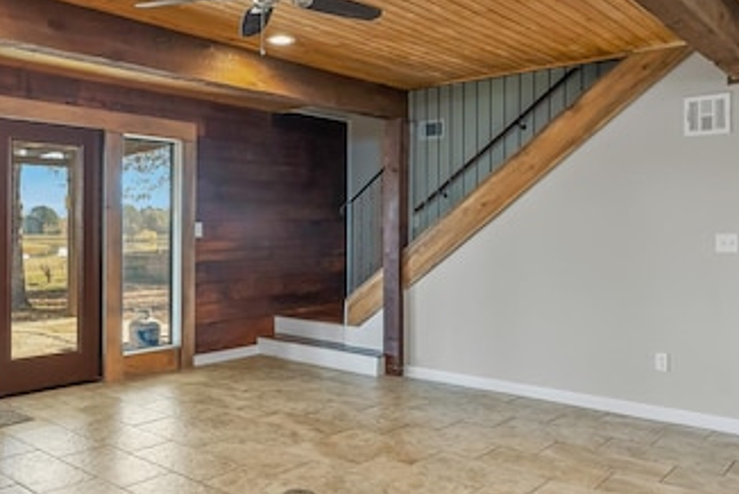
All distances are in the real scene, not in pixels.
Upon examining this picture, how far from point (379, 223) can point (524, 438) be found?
380 centimetres

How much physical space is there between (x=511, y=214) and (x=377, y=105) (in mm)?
1493

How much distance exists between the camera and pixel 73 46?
3756mm

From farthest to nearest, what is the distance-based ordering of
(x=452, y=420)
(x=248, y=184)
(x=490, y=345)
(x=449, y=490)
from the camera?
(x=248, y=184), (x=490, y=345), (x=452, y=420), (x=449, y=490)

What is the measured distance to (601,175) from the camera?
18.2 feet

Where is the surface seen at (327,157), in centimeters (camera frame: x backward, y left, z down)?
(-826, 53, -106)

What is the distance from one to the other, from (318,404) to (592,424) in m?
1.94

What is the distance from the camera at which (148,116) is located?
611 centimetres

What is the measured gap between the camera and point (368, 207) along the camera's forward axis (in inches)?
323

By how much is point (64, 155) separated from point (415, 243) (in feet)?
10.4

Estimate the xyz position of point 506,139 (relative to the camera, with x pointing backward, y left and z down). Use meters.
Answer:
(-6.42, -1.16, -0.95)

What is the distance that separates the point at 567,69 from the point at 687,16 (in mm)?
2521

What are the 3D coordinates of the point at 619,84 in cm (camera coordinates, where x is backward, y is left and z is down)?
(-540, -177, -118)

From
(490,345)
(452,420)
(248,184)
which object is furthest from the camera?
(248,184)

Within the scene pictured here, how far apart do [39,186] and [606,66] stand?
181 inches

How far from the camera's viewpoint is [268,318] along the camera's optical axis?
7447 mm

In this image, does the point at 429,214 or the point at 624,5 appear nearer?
the point at 624,5

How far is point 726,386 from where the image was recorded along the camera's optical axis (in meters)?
5.14

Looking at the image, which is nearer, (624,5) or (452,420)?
(624,5)

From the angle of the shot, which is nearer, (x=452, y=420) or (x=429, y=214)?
(x=452, y=420)

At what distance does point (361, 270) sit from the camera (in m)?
8.19

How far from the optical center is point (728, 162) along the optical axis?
5.11m

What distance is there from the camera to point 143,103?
6.10 m
